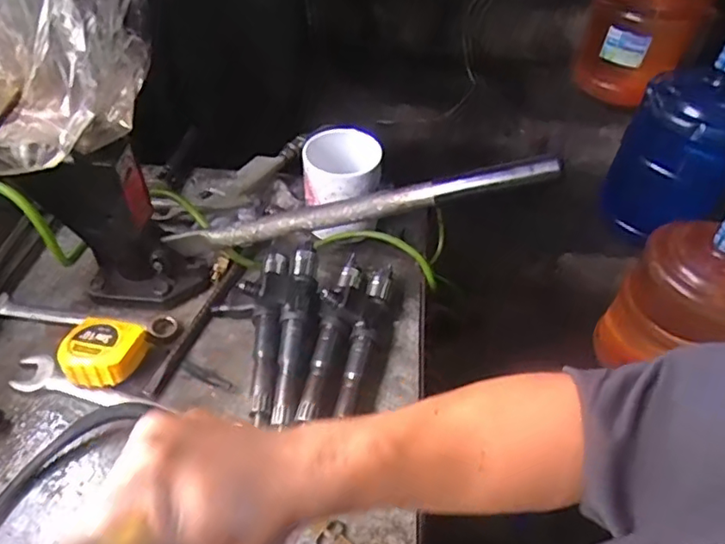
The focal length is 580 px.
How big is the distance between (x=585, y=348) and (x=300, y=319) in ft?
3.849

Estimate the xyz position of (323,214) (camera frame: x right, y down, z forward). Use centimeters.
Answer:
(-3.4, -4.9, 49.6)

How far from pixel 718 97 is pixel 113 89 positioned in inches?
46.17

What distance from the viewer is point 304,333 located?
522 millimetres

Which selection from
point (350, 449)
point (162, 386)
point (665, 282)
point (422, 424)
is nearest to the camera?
point (350, 449)

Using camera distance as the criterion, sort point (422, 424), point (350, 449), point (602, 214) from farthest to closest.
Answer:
point (602, 214) > point (422, 424) > point (350, 449)

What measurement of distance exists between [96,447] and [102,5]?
1.113 feet

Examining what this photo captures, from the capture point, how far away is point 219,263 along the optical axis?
0.591 meters

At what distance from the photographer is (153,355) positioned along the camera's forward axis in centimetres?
53.3

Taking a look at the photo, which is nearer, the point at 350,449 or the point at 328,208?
the point at 350,449

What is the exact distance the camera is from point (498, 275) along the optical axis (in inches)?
55.25

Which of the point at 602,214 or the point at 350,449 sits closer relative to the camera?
the point at 350,449

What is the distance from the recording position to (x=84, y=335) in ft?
1.670

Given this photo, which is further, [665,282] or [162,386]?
[665,282]

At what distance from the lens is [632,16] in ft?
4.414

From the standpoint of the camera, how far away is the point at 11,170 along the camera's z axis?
1.411 feet

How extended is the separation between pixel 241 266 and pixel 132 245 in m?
0.105

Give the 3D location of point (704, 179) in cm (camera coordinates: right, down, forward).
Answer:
(82.0, -22.2, 138.6)

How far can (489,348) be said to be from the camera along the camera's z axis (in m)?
1.462

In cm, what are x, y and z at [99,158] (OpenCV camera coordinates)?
(-21.4, -9.2, 47.1)

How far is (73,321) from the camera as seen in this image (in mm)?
554

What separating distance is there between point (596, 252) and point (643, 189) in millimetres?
180

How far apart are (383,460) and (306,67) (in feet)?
4.279
